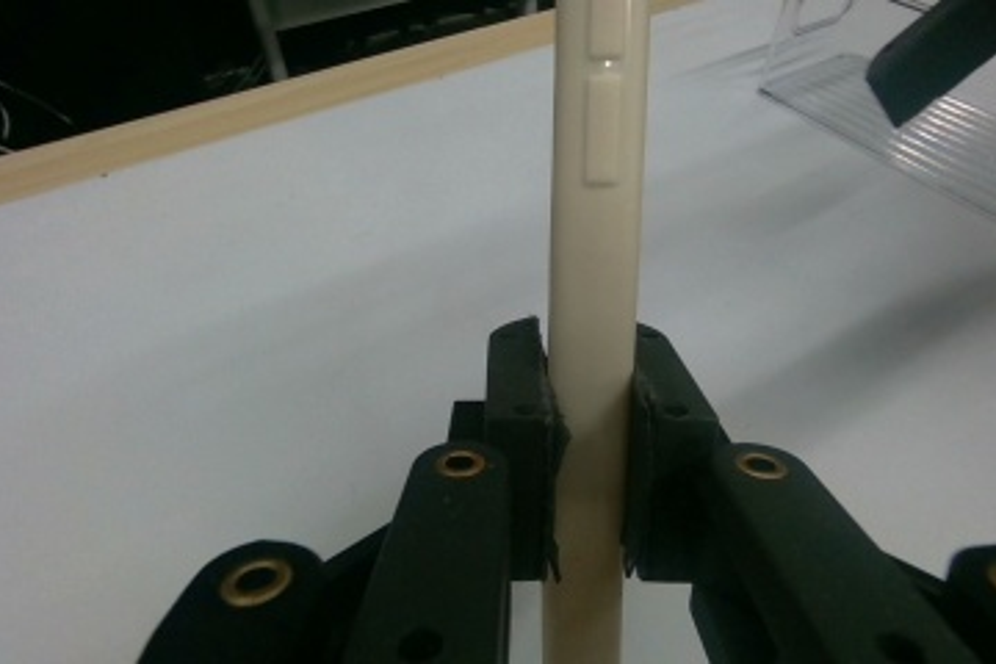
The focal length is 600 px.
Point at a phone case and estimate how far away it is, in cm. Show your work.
Pixel: (596, 278)
Edges: (549, 330), (632, 333)
Size in the image = √((632 − 549)² + (333 − 330)²) = 83 px
Real size ≈ 1.2 cm
Depth = focal length × real size / size in the image = 600 × 1.2 / 83 = 8.7 cm
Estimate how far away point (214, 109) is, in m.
0.37
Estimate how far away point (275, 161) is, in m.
0.32
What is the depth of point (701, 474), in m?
0.07
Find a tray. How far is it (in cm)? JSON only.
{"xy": [986, 153], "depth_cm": 32.1}
